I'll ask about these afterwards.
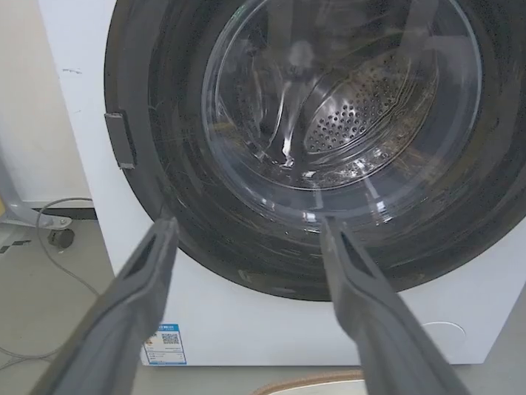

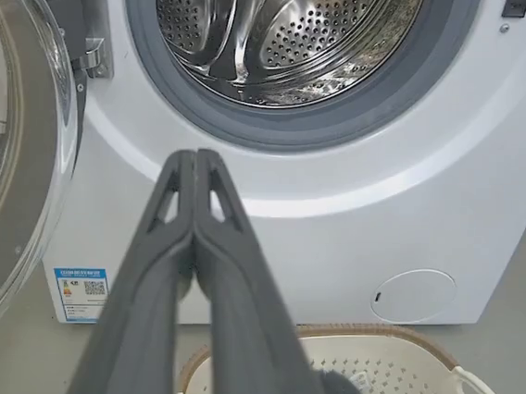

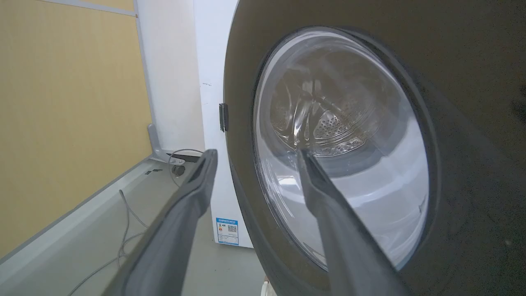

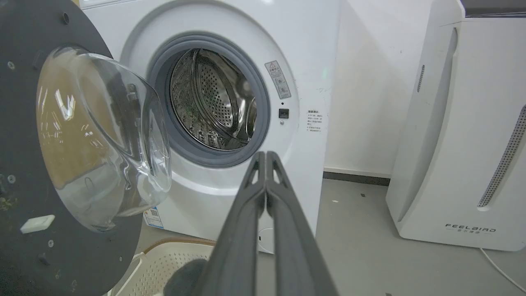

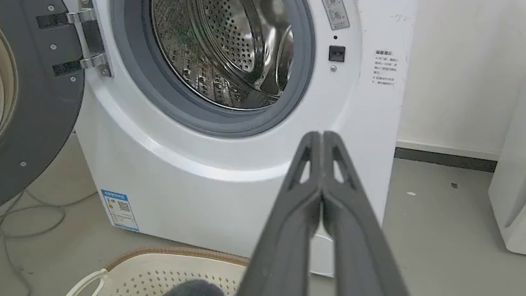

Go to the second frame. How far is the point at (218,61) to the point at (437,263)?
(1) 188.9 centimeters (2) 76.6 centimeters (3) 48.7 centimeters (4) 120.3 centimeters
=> 3
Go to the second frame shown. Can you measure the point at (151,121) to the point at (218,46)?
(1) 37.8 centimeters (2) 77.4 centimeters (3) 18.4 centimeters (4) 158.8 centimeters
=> 1
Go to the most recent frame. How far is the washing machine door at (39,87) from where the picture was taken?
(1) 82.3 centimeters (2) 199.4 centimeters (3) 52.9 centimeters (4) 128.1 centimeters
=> 3
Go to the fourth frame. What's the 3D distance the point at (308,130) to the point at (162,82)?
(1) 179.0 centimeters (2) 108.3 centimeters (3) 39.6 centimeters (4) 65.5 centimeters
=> 3
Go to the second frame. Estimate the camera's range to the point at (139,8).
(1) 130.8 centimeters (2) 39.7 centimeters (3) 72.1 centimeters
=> 2
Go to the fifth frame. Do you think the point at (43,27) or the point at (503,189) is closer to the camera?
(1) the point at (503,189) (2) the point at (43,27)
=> 2
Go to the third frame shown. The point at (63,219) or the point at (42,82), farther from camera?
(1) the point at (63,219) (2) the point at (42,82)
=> 1
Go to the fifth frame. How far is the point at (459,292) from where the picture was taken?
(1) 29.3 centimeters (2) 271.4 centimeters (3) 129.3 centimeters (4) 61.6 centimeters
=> 4
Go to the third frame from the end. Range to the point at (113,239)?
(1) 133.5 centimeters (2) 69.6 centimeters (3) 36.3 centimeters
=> 2
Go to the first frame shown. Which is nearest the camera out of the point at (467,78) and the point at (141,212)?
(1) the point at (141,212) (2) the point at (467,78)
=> 2
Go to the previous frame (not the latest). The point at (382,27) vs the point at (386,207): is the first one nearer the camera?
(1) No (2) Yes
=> 2
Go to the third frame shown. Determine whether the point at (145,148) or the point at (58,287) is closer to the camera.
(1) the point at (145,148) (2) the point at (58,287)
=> 2
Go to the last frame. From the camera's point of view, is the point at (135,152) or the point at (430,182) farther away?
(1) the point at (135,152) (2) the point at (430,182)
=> 2
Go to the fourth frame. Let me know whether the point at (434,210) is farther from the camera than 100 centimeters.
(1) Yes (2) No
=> 2
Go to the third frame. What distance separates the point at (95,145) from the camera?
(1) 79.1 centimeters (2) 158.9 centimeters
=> 1
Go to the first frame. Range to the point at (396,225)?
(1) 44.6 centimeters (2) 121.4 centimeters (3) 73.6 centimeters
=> 1
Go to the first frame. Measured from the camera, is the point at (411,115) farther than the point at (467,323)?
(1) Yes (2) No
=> 2
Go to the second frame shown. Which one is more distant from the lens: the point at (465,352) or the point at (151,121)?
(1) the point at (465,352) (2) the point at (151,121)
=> 1
